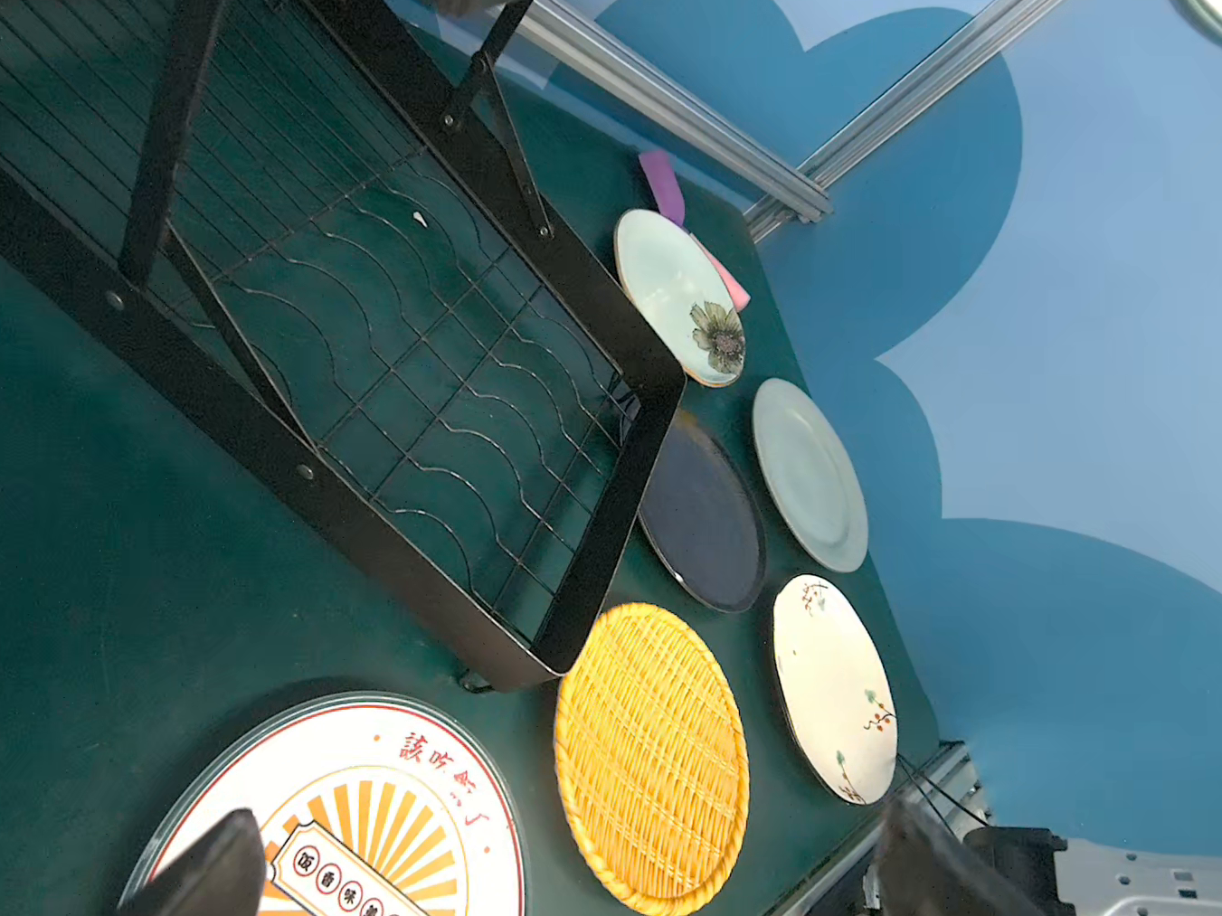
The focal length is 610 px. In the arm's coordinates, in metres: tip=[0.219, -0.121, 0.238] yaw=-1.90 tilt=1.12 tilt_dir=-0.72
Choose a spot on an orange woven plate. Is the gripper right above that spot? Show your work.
Orange woven plate: pixel (647, 725)
Where the gripper would land: (211, 853)
Gap right in the image: about 0.251 m
Gap up in the image: about 0.070 m
Image right, in the arm's axes = (cos(yaw), sin(yaw)) = (cos(-1.90), sin(-1.90)) = (-0.323, -0.946)
Image up, in the arm's axes = (-sin(yaw), cos(yaw)) = (0.946, -0.323)
Move = gap right * image right + gap up * image up = 0.251 * (-0.323, -0.946) + 0.070 * (0.946, -0.323) = (-0.015, -0.260) m
Goal = tip + move = (0.219, -0.121) + (-0.015, -0.260) = (0.204, -0.381) m
Length of the move = sqrt((-0.015)^2 + (-0.260)^2) = 0.260 m
Lined up (within 0.02 m)? 0.260 >= 0.02, so no
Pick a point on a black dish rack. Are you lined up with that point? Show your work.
Black dish rack: pixel (308, 250)
Where the gripper would land: (211, 853)
Gap right in the image: about -0.027 m, ignoring height (the point only appears right of the landing spot because of the viewpoint)
Gap up in the image: about 0.293 m
Image right, in the arm's axes = (cos(yaw), sin(yaw)) = (cos(-1.90), sin(-1.90)) = (-0.323, -0.946)
Image up, in the arm's axes = (-sin(yaw), cos(yaw)) = (0.946, -0.323)
Move = gap right * image right + gap up * image up = -0.027 * (-0.323, -0.946) + 0.293 * (0.946, -0.323) = (0.286, -0.069) m
Goal = tip + move = (0.219, -0.121) + (0.286, -0.069) = (0.505, -0.190) m
Length of the move = sqrt(0.286^2 + (-0.069)^2) = 0.294 m
Lined up (within 0.02 m)? 0.294 >= 0.02, so no
